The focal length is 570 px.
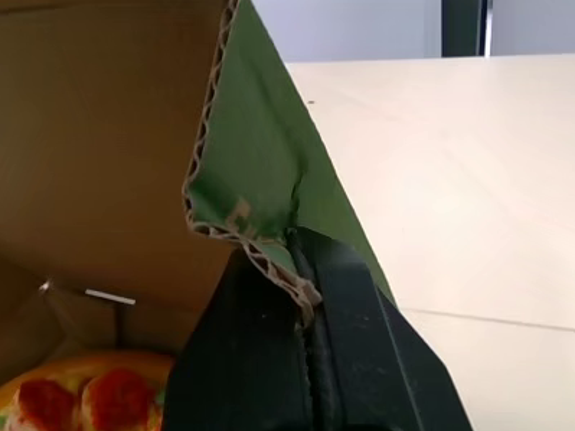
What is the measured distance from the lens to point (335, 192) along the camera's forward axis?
11.0cm

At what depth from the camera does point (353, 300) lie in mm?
70

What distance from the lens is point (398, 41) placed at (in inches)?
30.76

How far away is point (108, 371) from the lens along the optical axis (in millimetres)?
264

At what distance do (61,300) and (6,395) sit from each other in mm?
54

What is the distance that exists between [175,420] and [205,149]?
1.19 inches

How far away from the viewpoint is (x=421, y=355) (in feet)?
0.22

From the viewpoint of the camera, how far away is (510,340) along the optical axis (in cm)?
28.6

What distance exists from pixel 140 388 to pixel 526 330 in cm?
18.9

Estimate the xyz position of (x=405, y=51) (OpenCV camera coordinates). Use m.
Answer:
(0.162, -0.227, 0.788)

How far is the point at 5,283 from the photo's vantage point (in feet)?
0.89

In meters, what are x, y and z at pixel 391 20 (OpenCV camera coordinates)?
(0.139, -0.263, 0.767)

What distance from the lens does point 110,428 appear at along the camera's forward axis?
0.802 feet

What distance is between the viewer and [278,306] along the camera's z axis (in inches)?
2.70

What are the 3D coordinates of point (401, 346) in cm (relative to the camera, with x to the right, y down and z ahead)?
(1.3, 1.5, 6.6)
